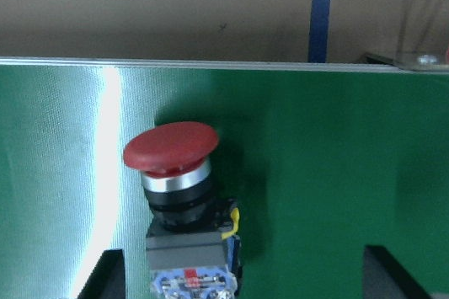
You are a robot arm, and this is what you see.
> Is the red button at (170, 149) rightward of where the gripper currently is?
No.
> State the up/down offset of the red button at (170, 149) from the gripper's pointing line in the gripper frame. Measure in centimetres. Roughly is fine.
Up: 5 cm.
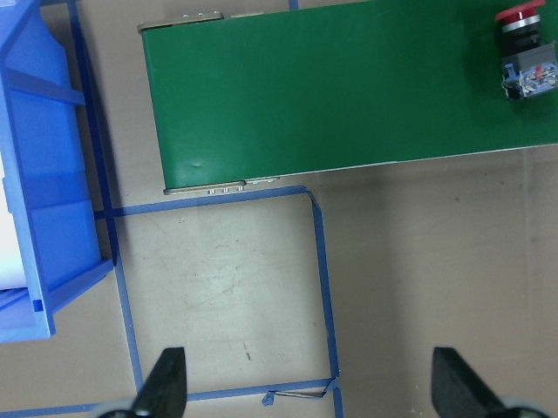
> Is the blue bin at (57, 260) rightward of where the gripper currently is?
No.
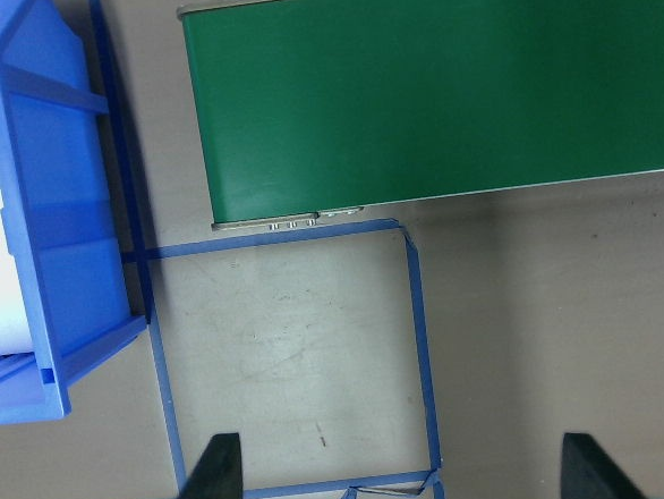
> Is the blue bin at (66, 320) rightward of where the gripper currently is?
No.
